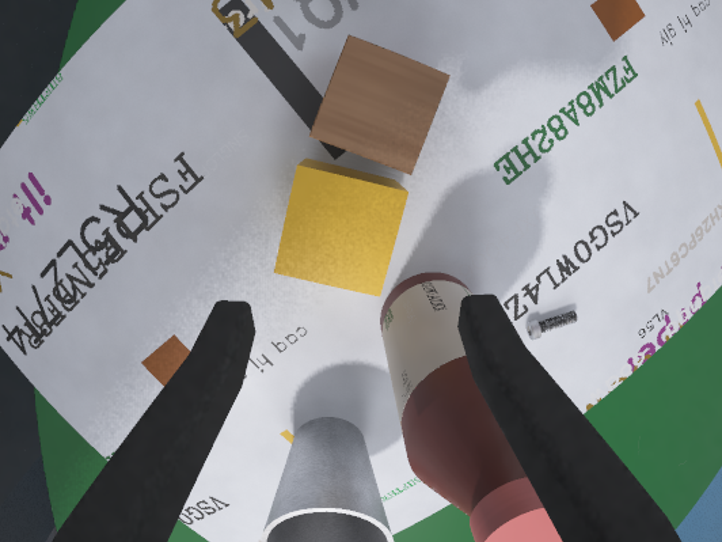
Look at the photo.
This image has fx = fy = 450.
The lateral correction needed for the block at x=379, y=105 is to the right.
The left-right offset of the bolt at x=550, y=323 with respect to the end effector is 4.7 inches right.
Relative to where the gripper currently aims, the bottle at x=456, y=420 lies 1.3 inches right and 1.6 inches down.
The lateral offset of the cup at x=327, y=485 from the gripper fingertips is 0.6 inches left.
To aim the arm at the point at x=304, y=379, jog it 1.2 inches left and 5.2 inches down.
Seen from the wrist camera, the cube at x=341, y=227 is offset from the fingertips by 0.2 inches left.
